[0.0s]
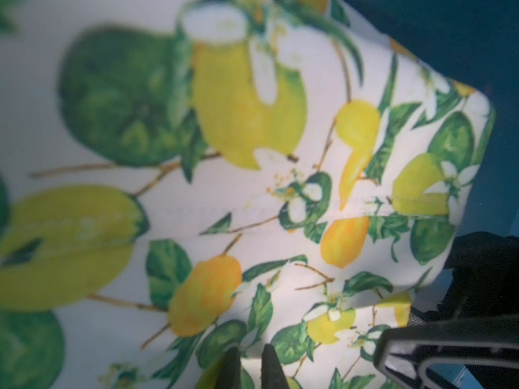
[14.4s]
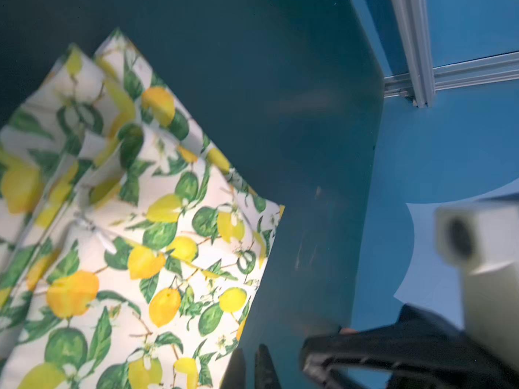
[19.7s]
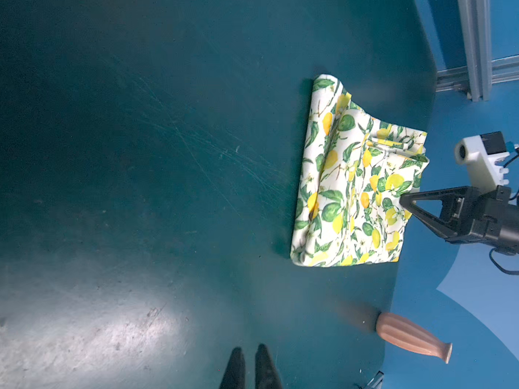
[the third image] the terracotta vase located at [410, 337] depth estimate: 48.9 cm
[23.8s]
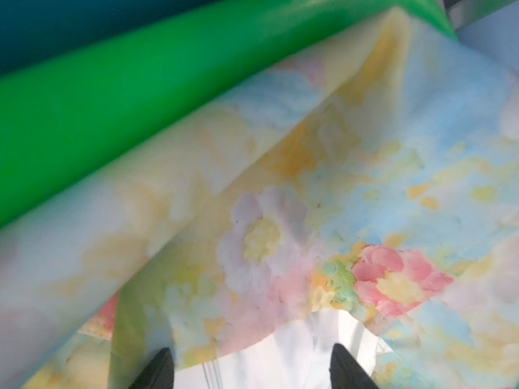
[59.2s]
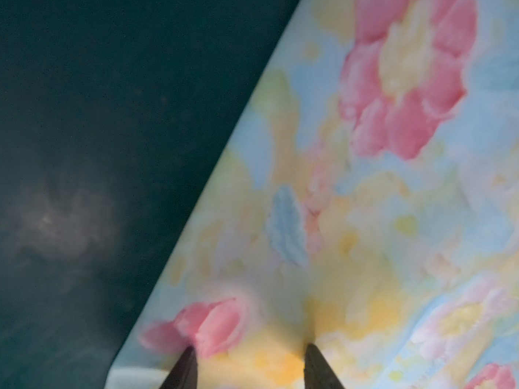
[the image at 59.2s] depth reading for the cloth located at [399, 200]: 8.4 cm
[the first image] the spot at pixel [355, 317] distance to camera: 10.7 cm
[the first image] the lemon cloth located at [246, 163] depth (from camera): 6.2 cm
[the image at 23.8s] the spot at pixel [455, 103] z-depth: 8.5 cm
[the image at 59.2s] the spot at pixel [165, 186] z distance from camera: 6.8 cm
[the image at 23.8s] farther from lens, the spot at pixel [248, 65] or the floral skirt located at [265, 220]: the floral skirt located at [265, 220]
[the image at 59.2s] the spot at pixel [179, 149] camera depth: 6.6 cm
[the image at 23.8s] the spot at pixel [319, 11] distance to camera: 7.3 cm
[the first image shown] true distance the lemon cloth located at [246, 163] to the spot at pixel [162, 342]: 5.3 cm
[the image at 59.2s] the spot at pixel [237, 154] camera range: 6.8 cm
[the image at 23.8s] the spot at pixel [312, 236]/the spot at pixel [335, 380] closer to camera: the spot at pixel [335, 380]
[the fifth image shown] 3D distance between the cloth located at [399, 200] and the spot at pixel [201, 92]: 7.0 cm
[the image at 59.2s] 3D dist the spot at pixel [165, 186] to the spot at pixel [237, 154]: 2.2 cm
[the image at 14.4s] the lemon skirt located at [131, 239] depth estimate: 13.2 cm
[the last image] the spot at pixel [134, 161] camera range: 6.4 cm
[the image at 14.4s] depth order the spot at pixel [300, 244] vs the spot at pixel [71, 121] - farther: the spot at pixel [300, 244]
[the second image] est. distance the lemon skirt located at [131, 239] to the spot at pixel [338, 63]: 37.6 cm
